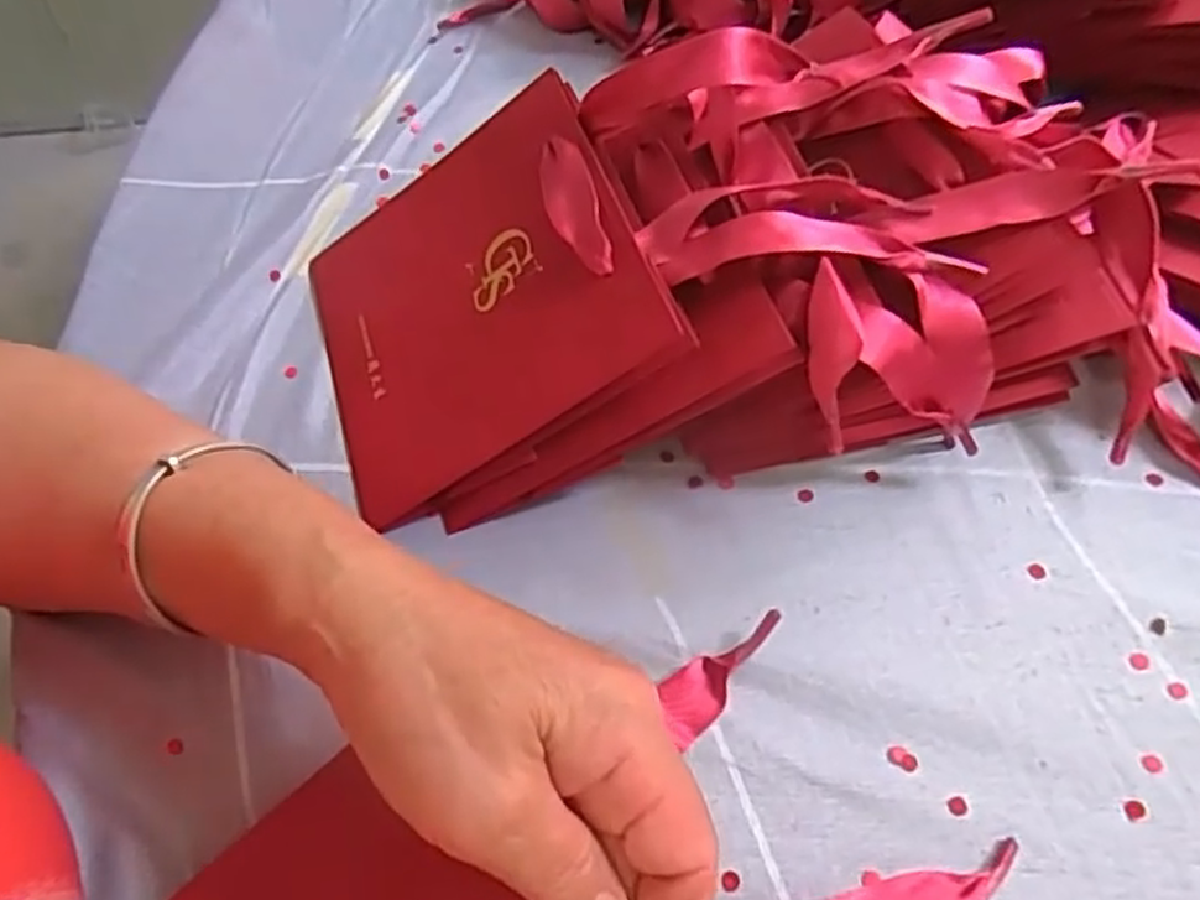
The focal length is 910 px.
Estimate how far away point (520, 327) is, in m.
0.339
